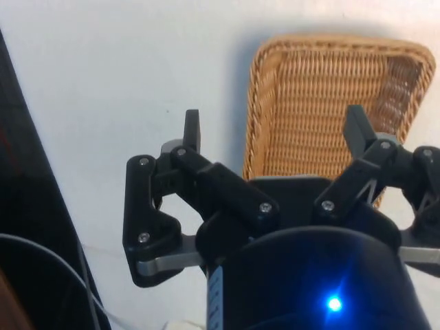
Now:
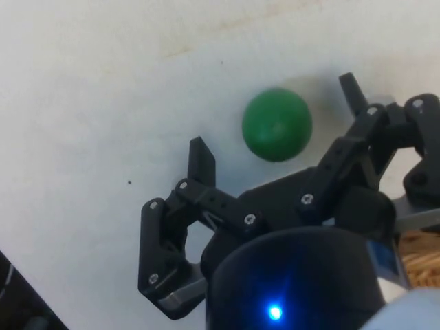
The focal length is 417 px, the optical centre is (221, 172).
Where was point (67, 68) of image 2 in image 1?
out of view
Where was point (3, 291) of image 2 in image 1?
out of view
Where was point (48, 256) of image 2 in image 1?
[38, 17]
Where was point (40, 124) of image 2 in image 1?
out of view
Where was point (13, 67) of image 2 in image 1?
out of view
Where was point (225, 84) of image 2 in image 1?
out of view
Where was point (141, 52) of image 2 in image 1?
out of view
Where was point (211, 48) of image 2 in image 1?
out of view
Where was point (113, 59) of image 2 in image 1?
out of view
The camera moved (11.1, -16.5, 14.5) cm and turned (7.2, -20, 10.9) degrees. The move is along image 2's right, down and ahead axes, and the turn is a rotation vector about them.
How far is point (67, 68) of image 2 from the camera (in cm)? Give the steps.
Same point in image 1: out of view, so can't triangulate
Estimated depth ≈ 27.9 cm
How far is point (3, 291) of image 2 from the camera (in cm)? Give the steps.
Same point in image 1: out of view, so can't triangulate
Estimated depth ≈ 161.3 cm
